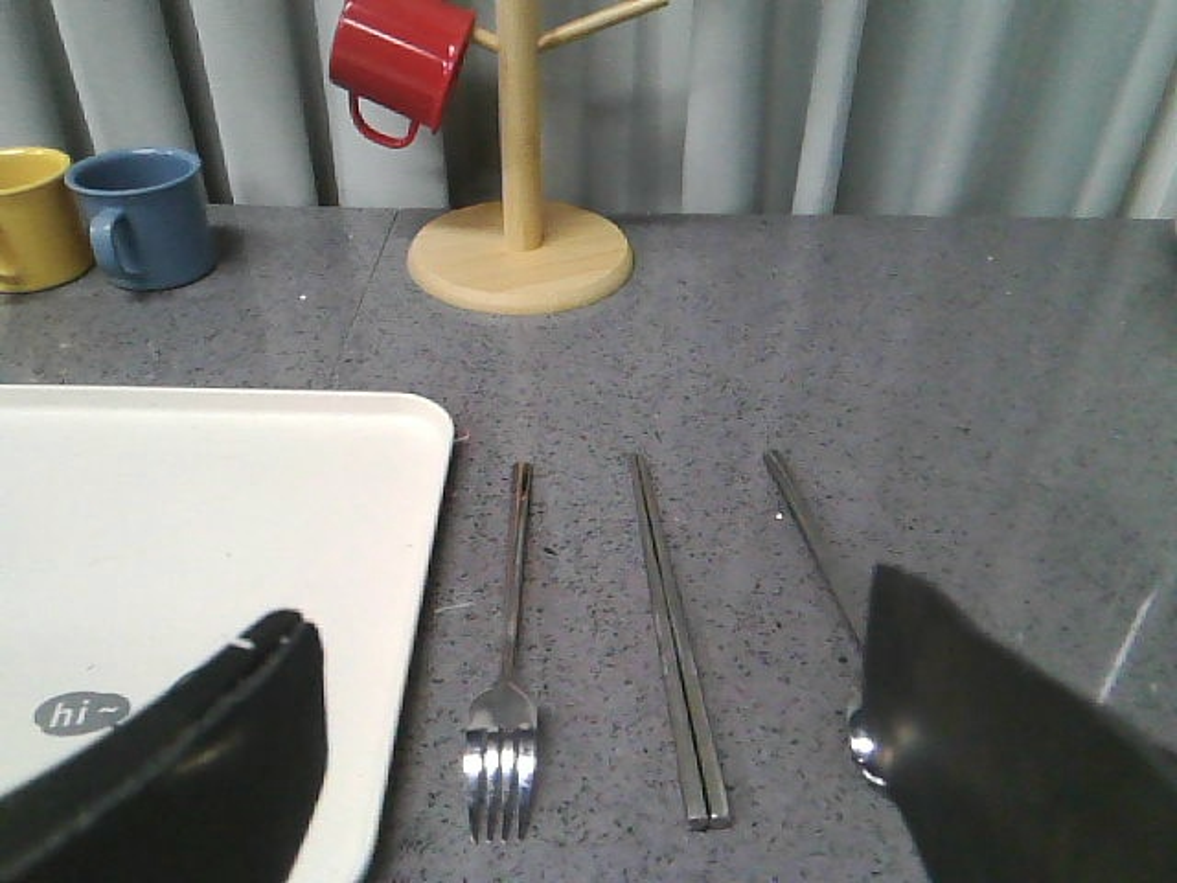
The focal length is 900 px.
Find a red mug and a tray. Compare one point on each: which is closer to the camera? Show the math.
Red mug: at (398, 50), depth ≈ 51.2 cm
Tray: at (170, 516), depth ≈ 39.9 cm
Depths: 39.9 < 51.2
Answer: tray
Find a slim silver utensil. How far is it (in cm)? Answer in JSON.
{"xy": [501, 762], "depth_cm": 30.2}
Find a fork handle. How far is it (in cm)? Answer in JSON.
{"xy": [521, 477], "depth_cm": 42.4}
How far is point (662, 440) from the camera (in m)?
0.454
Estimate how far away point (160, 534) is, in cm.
39.0
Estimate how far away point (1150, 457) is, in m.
0.449
